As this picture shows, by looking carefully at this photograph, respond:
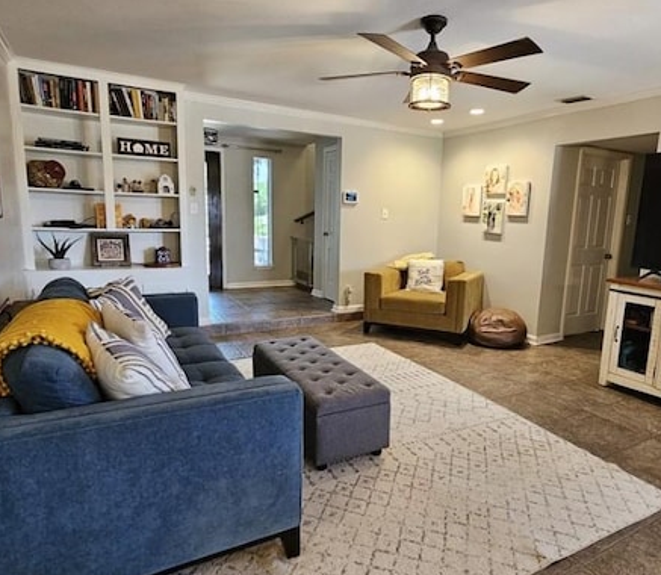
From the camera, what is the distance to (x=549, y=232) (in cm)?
460

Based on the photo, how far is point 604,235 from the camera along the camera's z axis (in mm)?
5134

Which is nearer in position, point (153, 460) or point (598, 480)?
point (153, 460)

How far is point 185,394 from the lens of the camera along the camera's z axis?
141 centimetres

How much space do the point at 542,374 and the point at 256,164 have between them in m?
5.04

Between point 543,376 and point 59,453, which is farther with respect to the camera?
point 543,376

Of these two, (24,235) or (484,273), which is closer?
(24,235)

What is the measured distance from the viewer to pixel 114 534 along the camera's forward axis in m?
1.28

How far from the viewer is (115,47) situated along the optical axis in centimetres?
289

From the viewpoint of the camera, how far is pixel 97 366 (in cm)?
142

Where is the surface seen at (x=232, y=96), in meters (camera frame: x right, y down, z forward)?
(-0.94, -1.79, 4.14)

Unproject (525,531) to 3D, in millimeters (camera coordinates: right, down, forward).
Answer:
(810, 1028, 1917)

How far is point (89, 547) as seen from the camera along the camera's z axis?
1.25 m

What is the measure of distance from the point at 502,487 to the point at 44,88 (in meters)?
4.10

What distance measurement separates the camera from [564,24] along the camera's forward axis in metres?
2.57

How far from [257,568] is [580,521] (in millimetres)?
1399

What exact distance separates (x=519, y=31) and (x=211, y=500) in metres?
2.87

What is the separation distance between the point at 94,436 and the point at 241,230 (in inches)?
232

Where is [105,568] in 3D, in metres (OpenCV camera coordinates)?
(-0.68, 0.85, 1.28)

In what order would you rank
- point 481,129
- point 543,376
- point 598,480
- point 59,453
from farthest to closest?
1. point 481,129
2. point 543,376
3. point 598,480
4. point 59,453

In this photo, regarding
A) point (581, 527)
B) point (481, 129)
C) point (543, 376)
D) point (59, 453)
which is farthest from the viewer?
point (481, 129)

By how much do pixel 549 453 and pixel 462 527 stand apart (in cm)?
92

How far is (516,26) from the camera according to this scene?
2.58 metres
